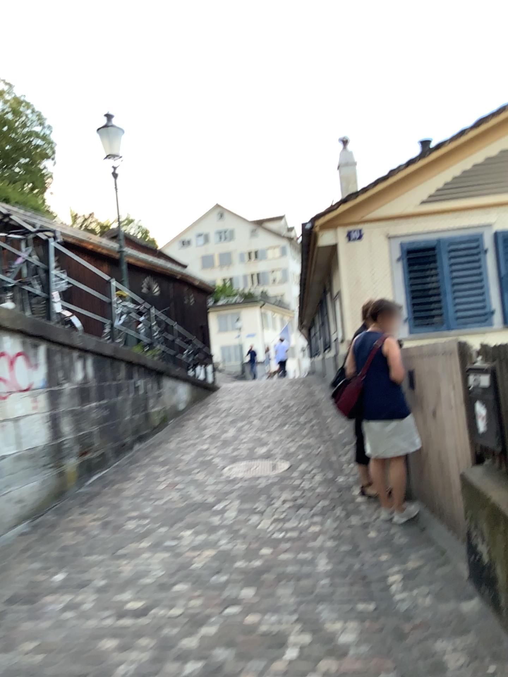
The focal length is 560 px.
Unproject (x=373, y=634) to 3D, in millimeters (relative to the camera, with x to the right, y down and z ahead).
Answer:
(548, 1383, 2559)

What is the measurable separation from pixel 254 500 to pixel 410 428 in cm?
147

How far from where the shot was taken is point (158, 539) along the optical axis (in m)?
3.95

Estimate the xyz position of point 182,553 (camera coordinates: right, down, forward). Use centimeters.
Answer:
(-46, 145, 368)

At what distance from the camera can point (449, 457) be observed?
312 cm

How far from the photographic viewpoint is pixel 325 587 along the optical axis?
3068 mm

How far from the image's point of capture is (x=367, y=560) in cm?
335

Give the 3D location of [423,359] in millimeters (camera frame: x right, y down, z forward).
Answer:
(1139, 190, 3754)

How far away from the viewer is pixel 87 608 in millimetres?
2982

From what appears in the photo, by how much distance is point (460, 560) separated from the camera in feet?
10.2

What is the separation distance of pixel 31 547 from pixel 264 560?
66.4 inches

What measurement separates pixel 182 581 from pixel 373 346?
79.5 inches

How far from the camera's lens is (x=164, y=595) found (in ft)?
10.1

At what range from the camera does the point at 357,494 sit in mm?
4605

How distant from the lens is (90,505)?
493 cm

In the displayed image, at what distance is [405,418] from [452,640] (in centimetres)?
178
